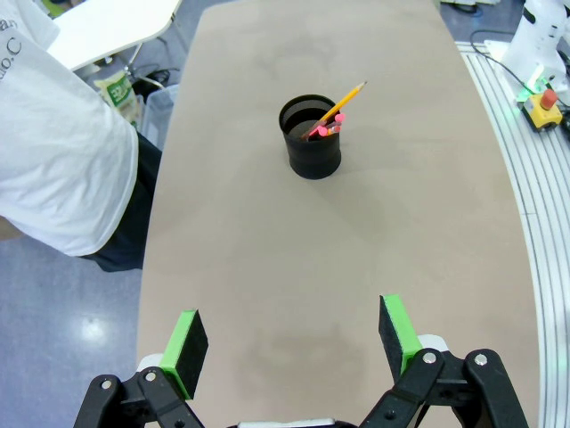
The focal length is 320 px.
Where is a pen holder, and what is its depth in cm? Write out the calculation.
Pixel: (313, 158)
Edges: (304, 96), (316, 179)
Span in pixels = sqrt((316 - 304)**2 + (179 - 96)**2) = 84 px
True span ~ 12.5 cm
Distance = focal length * true span / span in pixels = 320 * 12.5 / 84 = 47.6 cm
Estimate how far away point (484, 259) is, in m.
0.405
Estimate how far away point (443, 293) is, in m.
0.400
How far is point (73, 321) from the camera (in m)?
1.519
